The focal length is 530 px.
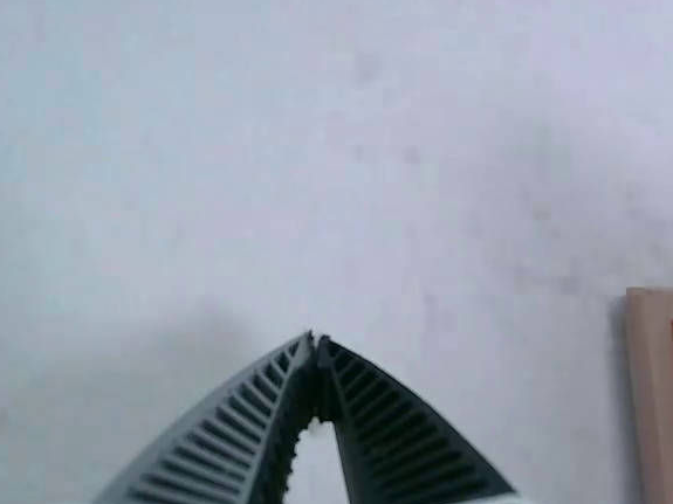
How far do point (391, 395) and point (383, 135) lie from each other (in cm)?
8.4

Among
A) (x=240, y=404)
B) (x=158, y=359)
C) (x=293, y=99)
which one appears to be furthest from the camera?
(x=293, y=99)

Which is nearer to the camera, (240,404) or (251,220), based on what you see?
(240,404)

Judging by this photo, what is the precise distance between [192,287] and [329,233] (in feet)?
0.134

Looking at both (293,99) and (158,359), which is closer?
(158,359)

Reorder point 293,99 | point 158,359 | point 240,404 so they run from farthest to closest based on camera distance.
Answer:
point 293,99 → point 158,359 → point 240,404

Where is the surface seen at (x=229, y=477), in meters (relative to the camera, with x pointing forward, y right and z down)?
(0.088, -0.018, 0.037)

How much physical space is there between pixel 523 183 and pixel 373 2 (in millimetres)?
76

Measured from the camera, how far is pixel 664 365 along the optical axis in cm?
14.1

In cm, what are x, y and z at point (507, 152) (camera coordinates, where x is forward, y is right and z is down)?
(16.3, 5.2, -3.0)

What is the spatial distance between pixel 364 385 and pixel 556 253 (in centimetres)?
7.7

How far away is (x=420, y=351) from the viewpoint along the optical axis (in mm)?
146

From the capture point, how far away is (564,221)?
158 millimetres

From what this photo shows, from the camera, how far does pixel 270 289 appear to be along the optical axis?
0.147m

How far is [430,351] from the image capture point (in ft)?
0.478

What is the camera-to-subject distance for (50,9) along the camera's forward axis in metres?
0.164

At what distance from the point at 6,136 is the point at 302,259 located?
93 mm

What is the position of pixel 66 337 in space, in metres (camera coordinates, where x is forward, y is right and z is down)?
(0.141, -0.071, 0.023)

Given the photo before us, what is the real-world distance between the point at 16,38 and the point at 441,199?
0.451 ft

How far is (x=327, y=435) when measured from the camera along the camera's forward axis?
0.139m

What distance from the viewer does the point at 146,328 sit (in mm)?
143

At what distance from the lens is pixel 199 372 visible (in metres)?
0.141
